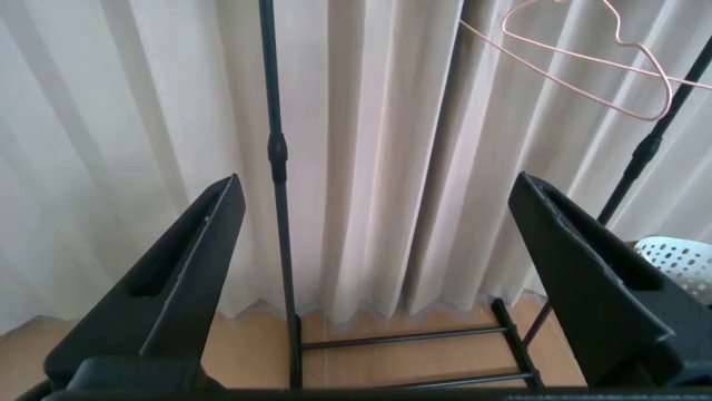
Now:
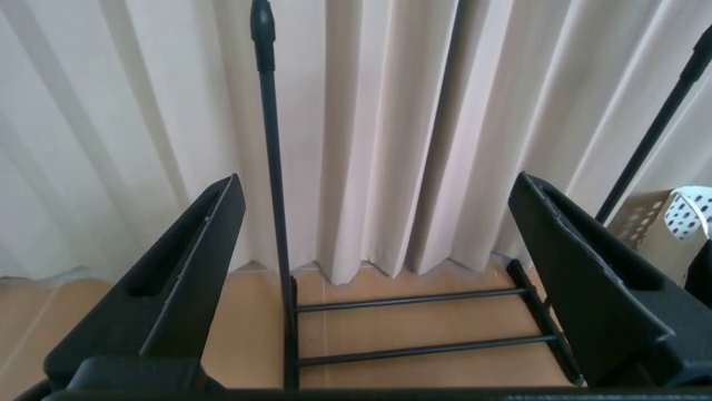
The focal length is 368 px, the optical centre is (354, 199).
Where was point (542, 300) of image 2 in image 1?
[521, 338]
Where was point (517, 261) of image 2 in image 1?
[501, 300]
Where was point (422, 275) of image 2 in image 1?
[414, 315]
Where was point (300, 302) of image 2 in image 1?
[304, 340]
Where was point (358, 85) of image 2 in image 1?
[356, 168]
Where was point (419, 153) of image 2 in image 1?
[409, 219]
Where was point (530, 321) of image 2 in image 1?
[510, 358]
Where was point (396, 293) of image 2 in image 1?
[391, 332]
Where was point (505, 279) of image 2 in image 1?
[490, 316]
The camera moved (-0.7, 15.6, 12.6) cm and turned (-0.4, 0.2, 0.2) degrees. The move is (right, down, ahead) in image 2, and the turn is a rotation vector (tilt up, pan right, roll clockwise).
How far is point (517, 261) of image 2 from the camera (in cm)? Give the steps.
Match in image 1: (501, 300)
Lens distortion: small
Without the rotation = (501, 300) rotated by (0.4, -0.2, -0.2) degrees = (500, 297)
Shift in y = 297 - 261 = 36 px
Pixels from centre = 297 - 199 = 98 px
Depth = (focal length * move down - pixels from centre * move ahead) / shift = (368 * 15.6 - 98 * 12.6) / 36 = (5740.8 - 1234.8) / 36 = 4506 / 36 = 125.2 cm
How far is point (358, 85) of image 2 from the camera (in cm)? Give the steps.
Match in image 1: (356, 168)
Lens distortion: small
Without the rotation = (356, 168) rotated by (0.4, -0.2, -0.2) degrees = (355, 165)
Shift in y = 165 - 85 = 80 px
Pixels from centre = 165 - 199 = -34 px
Depth = (focal length * move down - pixels from centre * move ahead) / shift = (368 * 15.6 - (-34) * 12.6) / 80 = (5740.8 - (-428.4)) / 80 = 6169.2 / 80 = 77.1 cm
